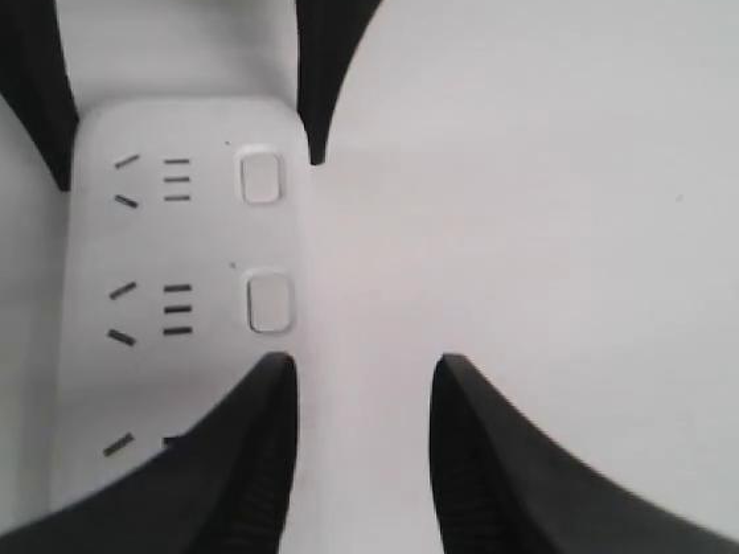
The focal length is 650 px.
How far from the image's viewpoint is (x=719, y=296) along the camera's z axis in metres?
0.241

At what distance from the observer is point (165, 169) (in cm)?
19.2

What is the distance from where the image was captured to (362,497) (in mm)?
196

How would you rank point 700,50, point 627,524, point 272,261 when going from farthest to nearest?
point 700,50 > point 272,261 > point 627,524

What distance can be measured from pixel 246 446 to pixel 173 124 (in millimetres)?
140

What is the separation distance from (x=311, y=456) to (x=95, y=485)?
0.174 ft

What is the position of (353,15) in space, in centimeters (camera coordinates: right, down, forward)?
(-0.4, -7.3, 17.8)

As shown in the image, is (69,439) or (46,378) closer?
(69,439)

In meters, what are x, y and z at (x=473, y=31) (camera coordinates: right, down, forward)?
(0.042, -0.100, 0.263)

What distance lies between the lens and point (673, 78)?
0.272 metres

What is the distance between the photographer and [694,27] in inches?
11.19

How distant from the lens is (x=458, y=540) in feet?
0.323

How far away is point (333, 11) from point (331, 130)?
0.064 meters

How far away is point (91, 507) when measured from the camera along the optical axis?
67mm

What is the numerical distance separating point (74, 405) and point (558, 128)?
19.4 cm

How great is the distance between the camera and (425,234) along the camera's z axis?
0.229m

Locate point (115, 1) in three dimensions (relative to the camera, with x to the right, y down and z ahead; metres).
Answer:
(-0.095, -0.103, 0.240)

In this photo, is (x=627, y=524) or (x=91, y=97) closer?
(x=627, y=524)

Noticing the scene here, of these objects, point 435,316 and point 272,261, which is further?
point 435,316

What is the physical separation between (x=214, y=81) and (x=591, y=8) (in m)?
0.163

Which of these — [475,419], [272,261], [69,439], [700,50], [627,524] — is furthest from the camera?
[700,50]

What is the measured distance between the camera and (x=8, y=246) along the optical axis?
0.203 m

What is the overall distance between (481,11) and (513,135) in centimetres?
5.9
